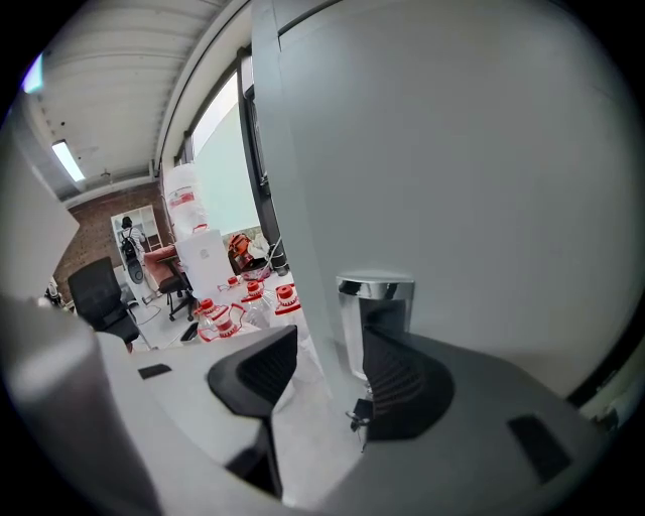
- distance the point at (297, 283) and the point at (229, 266)
[inches] Reply in plain English.
- 44.6 inches or so.
- Depth of the point at (246, 174) from the viewer? [inches] Reply in plain English.
- About 49.7 inches from the camera.
- At what distance from the camera does the point at (308, 300) appear? [inches] Reply in plain English.
- About 4.3 inches from the camera.
- Camera distance of the point at (285, 270)? [inches] Reply in plain English.
- About 48.6 inches from the camera.
- distance camera the point at (297, 283)
[inches] Reply in plain English.
- It's 4.3 inches away.
- Depth of the point at (227, 134) from the viewer? [inches] Reply in plain English.
- Maybe 48.2 inches.
